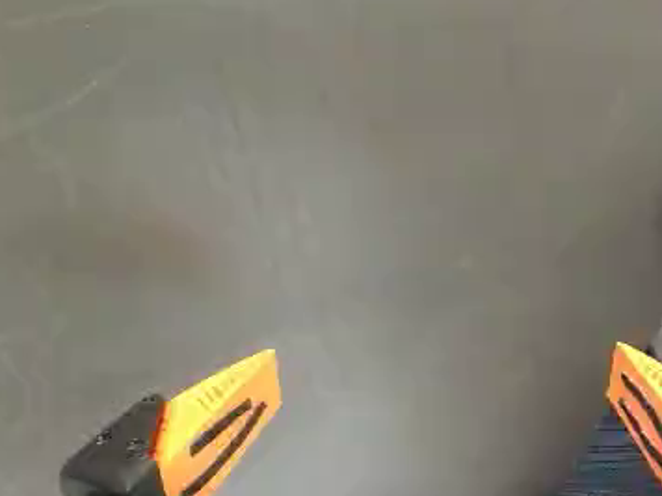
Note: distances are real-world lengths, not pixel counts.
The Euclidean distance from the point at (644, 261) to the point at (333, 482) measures 13.2 inches.
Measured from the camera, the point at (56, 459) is 9.3 inches away.
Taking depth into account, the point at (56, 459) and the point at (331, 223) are 6.6 inches apart.
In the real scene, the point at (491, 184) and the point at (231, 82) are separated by 5.4 inches, point to point.
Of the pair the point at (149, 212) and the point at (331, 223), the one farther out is the point at (331, 223).
